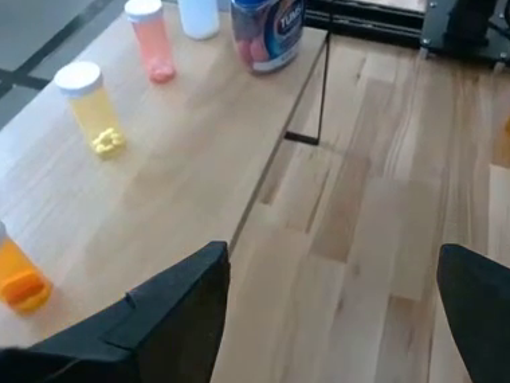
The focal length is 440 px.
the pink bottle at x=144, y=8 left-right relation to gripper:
left
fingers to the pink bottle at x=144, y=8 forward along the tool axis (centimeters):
24.4
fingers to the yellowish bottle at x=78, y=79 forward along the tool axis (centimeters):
17.2
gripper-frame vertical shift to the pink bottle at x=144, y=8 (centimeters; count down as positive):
-7.1
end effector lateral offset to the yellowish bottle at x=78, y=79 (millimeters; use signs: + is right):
-147
